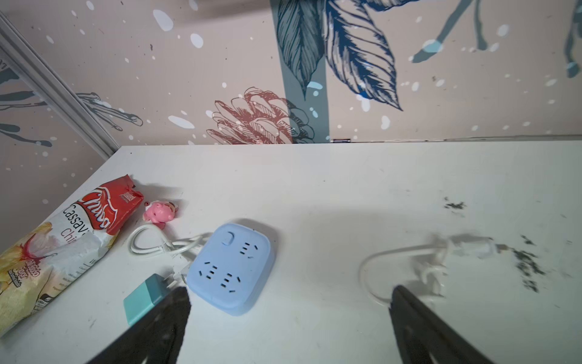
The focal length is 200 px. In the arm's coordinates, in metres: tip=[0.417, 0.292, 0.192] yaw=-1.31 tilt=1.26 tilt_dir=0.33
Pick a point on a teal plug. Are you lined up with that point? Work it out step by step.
Teal plug: pixel (152, 290)
Going straight down, the gripper lands at: (319, 352)
Gap right in the picture ~ -0.210 m
Gap up in the picture ~ 0.062 m
Picture right, in the arm's axes = (cos(yaw), sin(yaw)) = (cos(-1.31), sin(-1.31)) = (0.258, -0.966)
Picture up, in the arm's axes = (-sin(yaw), cos(yaw)) = (0.966, 0.258)
Move = gap right * picture right + gap up * picture up = -0.210 * (0.258, -0.966) + 0.062 * (0.966, 0.258) = (0.006, 0.219) m
New position = tip + move = (0.417, 0.292) + (0.006, 0.219) = (0.423, 0.511) m
Length of the move = sqrt(0.006**2 + 0.219**2) = 0.219 m
Lined up (within 0.02 m)? 0.219 >= 0.02, so no
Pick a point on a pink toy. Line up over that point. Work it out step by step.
Pink toy: pixel (160, 210)
Going straight down, the gripper lands at: (319, 352)
Gap right in the picture ~ -0.249 m
Gap up in the picture ~ 0.181 m
Picture right, in the arm's axes = (cos(yaw), sin(yaw)) = (cos(-1.31), sin(-1.31)) = (0.258, -0.966)
Picture up, in the arm's axes = (-sin(yaw), cos(yaw)) = (0.966, 0.258)
Move = gap right * picture right + gap up * picture up = -0.249 * (0.258, -0.966) + 0.181 * (0.966, 0.258) = (0.111, 0.287) m
New position = tip + move = (0.417, 0.292) + (0.111, 0.287) = (0.528, 0.579) m
Length of the move = sqrt(0.111**2 + 0.287**2) = 0.308 m
Lined up already (within 0.02 m)? 0.308 >= 0.02, so no
